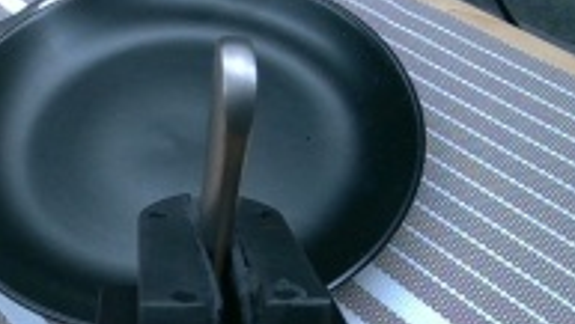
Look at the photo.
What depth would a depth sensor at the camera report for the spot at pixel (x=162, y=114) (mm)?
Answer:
around 307 mm
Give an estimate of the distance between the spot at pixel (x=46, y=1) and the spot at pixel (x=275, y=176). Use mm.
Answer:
around 181 mm
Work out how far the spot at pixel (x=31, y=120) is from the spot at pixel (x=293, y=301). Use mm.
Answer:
around 256 mm
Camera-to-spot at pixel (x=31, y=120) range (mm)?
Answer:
around 297 mm
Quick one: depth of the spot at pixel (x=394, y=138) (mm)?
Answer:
around 289 mm
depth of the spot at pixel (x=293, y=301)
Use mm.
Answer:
around 76 mm
